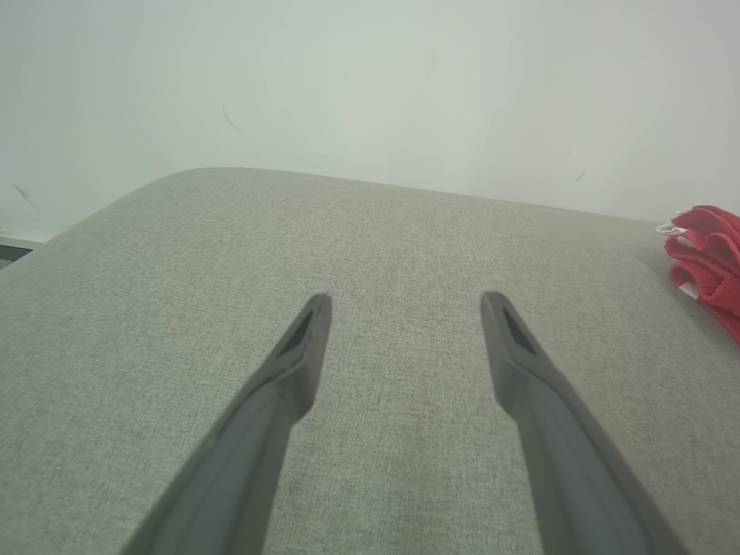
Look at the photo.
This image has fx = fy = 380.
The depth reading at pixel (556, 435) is 6 centimetres.
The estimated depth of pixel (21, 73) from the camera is 65 centimetres.
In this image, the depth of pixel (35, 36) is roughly 62 centimetres.
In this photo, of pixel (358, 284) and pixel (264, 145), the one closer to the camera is pixel (358, 284).
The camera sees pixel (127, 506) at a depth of 16 centimetres.
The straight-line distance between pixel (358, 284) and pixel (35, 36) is 74 centimetres.
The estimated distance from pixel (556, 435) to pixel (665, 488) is 17 centimetres.
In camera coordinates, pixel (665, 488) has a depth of 17 centimetres.
